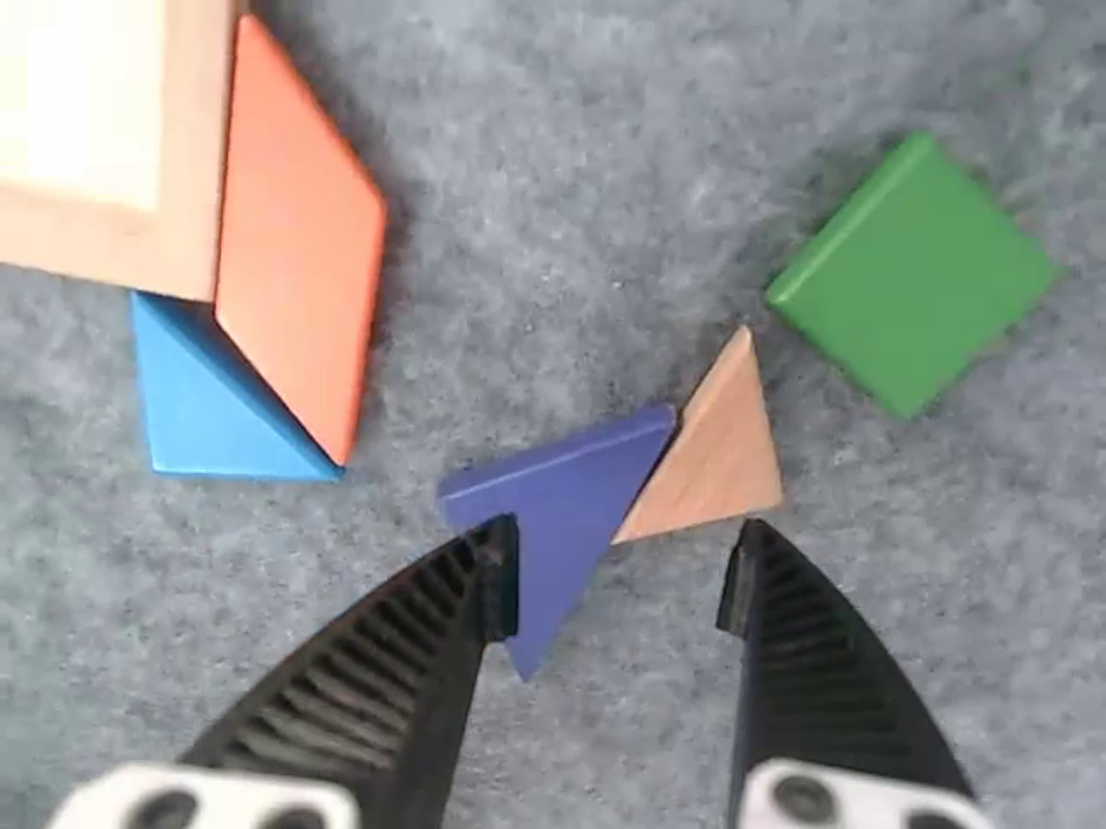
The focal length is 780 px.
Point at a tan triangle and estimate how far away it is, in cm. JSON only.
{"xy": [718, 453], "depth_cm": 14.7}
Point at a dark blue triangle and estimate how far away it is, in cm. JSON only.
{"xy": [562, 508], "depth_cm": 15.3}
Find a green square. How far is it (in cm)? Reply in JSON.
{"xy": [911, 270], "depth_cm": 13.4}
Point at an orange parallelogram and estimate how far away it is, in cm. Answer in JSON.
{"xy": [298, 311], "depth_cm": 13.7}
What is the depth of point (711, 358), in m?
0.148
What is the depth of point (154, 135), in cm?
13.2
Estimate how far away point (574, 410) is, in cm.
15.2
